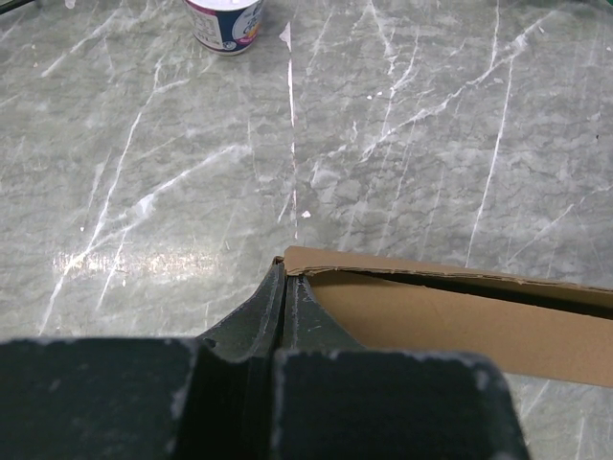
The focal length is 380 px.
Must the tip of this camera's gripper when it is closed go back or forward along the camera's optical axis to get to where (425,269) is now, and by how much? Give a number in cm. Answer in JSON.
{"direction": "forward", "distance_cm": 2.4}

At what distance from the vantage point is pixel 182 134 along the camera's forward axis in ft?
0.968

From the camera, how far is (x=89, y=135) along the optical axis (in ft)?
0.930

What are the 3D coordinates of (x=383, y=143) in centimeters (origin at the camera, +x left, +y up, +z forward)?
(-6.7, 7.6, 32.1)

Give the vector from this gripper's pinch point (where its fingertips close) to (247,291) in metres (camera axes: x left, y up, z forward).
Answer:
(0.037, -0.026, 0.130)

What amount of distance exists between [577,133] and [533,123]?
47 mm

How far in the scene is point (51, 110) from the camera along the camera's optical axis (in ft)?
0.927

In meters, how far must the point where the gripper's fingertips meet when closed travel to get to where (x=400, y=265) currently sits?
0.054

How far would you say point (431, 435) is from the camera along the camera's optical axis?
3.0cm

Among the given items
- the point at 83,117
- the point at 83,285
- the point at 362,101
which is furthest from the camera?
the point at 362,101

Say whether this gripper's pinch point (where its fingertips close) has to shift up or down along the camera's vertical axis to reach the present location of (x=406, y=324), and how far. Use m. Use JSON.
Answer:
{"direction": "down", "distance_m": 0.022}

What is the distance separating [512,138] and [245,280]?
27.3 cm

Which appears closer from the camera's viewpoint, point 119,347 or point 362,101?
point 119,347

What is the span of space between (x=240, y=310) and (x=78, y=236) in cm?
22.4

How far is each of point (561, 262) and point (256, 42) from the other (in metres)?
0.327

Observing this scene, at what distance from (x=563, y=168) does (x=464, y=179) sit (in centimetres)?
10.5

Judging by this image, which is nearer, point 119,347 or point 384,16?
point 119,347

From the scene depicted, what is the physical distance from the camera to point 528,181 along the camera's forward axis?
0.336 metres

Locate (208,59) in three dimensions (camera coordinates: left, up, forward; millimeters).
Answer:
(81, 144, 311)

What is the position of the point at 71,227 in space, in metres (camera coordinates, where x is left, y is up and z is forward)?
(0.169, 0.003, 0.269)

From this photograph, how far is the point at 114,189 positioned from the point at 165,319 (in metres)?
0.104

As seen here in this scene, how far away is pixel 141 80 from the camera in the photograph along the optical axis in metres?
0.299

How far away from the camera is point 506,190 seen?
33.1 centimetres

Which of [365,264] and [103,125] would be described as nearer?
[365,264]

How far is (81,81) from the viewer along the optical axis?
0.291 metres

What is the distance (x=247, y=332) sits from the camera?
0.277 ft

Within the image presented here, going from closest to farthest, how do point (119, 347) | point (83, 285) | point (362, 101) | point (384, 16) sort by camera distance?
point (119, 347), point (83, 285), point (362, 101), point (384, 16)
